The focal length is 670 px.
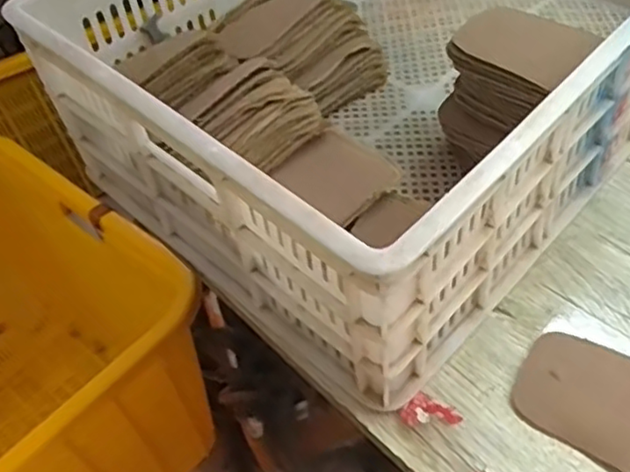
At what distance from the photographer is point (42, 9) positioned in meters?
0.572

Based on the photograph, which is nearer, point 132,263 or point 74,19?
point 74,19

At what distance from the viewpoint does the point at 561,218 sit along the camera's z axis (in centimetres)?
58.8

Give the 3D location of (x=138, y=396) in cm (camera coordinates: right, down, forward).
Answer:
(-20.6, 19.0, 81.8)

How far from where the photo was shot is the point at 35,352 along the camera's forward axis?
1.292 metres

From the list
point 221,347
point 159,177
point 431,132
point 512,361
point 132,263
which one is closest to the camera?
point 512,361

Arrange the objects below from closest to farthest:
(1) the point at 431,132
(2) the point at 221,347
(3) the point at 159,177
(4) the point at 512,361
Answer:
(4) the point at 512,361 → (3) the point at 159,177 → (1) the point at 431,132 → (2) the point at 221,347

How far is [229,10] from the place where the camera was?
28.44 inches

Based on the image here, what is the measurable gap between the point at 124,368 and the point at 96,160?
223 mm

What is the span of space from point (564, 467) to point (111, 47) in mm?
542

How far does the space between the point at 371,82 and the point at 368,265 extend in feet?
1.362

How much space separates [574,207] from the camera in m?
0.597

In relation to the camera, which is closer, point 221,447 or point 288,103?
point 288,103

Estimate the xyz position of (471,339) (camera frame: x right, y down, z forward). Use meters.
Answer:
(0.125, 0.082, 0.522)

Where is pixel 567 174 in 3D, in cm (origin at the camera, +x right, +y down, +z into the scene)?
(21.4, -5.2, 54.5)

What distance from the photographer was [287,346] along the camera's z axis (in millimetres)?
539

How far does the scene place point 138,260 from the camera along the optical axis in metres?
1.340

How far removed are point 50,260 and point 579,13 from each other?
3.218 ft

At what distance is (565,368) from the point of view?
1.600 ft

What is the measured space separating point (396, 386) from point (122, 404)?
421 mm

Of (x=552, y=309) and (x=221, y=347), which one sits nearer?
(x=552, y=309)

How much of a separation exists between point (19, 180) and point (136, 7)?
580mm

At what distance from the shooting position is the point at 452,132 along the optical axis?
1.974ft
